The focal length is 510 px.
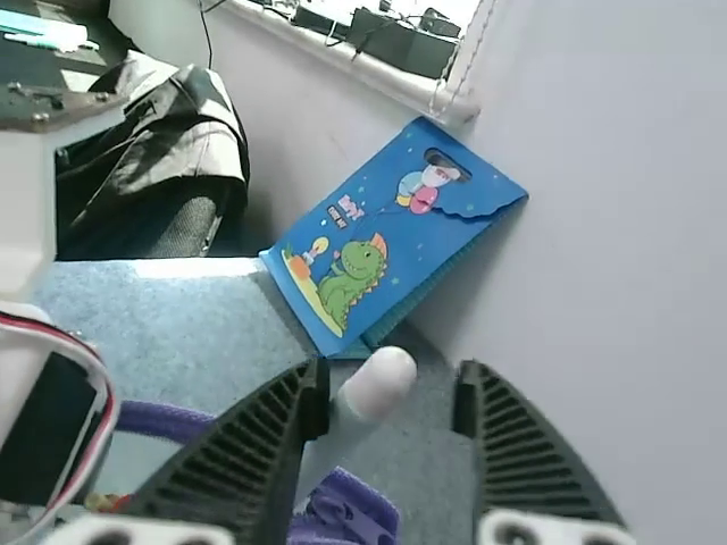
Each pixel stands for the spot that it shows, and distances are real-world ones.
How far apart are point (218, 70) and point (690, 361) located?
2.965 feet

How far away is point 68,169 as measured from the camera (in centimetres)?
73.8

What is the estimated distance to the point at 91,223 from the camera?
67.7 cm

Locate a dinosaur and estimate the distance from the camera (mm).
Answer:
(381, 243), 533 mm

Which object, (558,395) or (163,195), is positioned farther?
(163,195)

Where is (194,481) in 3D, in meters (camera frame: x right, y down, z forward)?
(-0.029, 0.033, 0.082)

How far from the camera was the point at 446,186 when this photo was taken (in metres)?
0.528

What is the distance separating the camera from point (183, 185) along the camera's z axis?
65.1cm

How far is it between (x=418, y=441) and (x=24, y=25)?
1203 millimetres

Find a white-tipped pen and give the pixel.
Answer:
(381,380)

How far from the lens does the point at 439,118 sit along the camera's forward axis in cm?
55.2

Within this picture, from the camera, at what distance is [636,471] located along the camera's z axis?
43.3 cm

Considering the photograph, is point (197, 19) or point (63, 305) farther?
point (197, 19)

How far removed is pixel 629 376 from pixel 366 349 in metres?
0.243

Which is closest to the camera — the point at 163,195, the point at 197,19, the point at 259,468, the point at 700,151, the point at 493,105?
the point at 259,468

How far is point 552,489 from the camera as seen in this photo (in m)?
0.084

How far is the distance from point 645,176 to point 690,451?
0.218 metres

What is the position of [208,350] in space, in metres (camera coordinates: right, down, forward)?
(-0.157, 0.073, 0.482)

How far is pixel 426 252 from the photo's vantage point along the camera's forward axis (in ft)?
1.651
